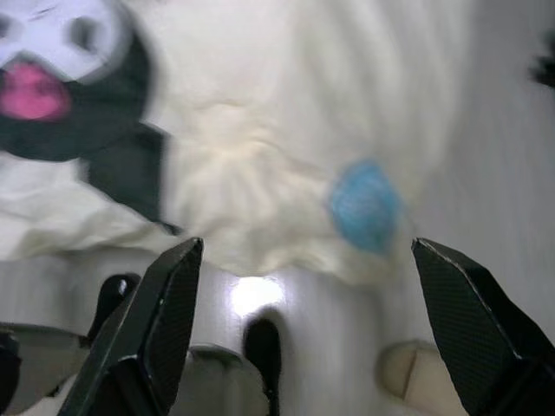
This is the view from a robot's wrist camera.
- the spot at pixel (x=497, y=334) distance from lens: 7.1 cm
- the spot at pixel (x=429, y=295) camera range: 10.3 cm
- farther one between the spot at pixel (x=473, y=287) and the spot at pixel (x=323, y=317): the spot at pixel (x=323, y=317)
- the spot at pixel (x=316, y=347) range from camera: 62.7 cm
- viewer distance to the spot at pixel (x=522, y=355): 6.5 cm
